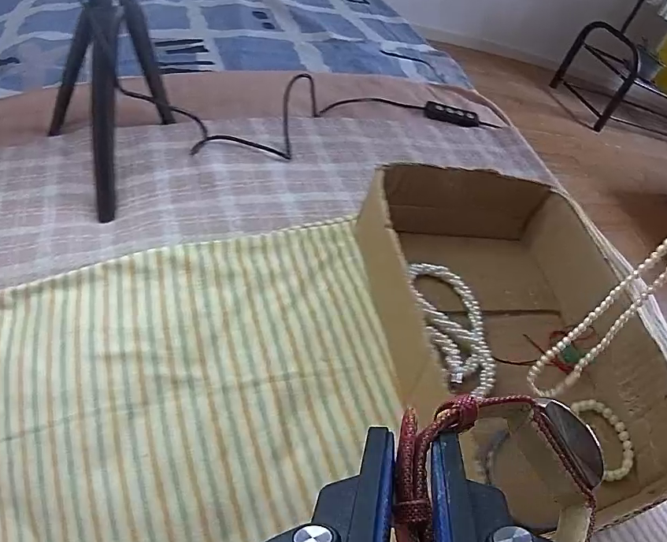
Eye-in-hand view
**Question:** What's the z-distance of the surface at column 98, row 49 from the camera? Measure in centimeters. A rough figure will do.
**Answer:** ~28 centimeters

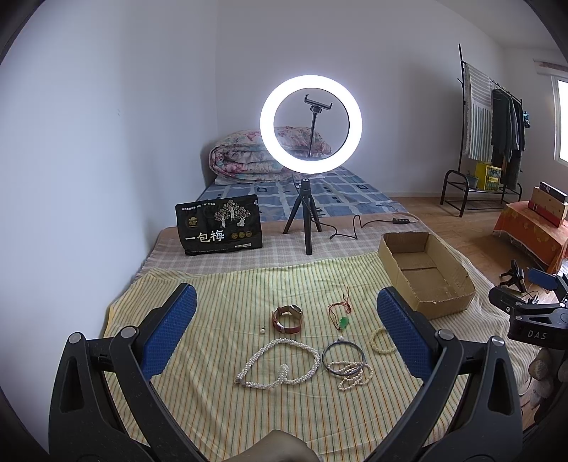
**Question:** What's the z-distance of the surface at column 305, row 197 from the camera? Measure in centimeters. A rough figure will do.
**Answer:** ~59 centimeters

